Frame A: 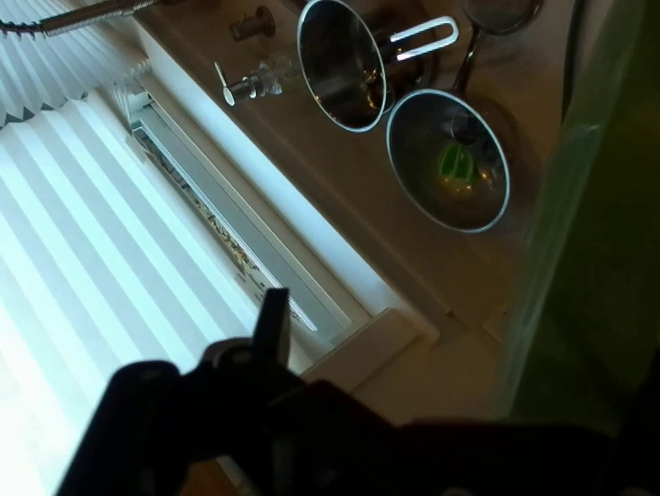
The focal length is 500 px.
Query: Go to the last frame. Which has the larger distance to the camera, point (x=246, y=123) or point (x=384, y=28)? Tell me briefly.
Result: Probably point (x=246, y=123).
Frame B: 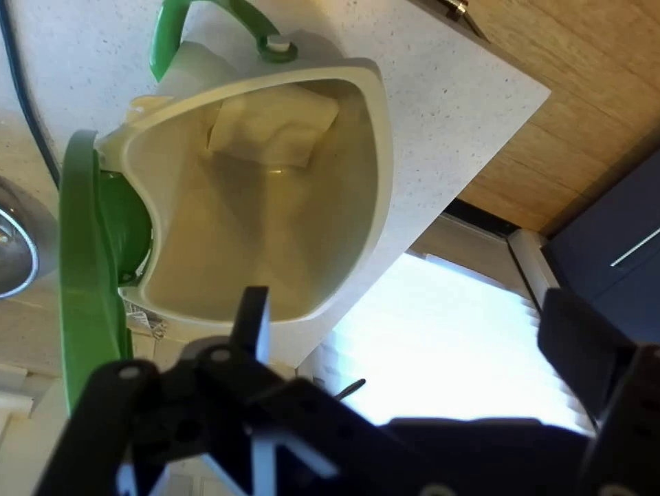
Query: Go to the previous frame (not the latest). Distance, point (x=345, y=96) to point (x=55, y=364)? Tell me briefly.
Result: That's roughly 21.5 inches.
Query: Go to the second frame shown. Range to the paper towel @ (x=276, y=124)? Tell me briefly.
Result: 22.0 inches or so.
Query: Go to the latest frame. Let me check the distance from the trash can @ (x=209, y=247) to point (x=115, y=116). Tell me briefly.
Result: roughly 7.6 inches
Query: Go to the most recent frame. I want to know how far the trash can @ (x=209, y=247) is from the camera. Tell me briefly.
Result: It's roughly 20.1 inches from the lens.
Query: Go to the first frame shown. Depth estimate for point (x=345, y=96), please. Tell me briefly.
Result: It's 27.8 inches away.
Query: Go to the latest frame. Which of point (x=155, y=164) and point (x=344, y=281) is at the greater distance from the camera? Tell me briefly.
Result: Point (x=344, y=281), I'd say.
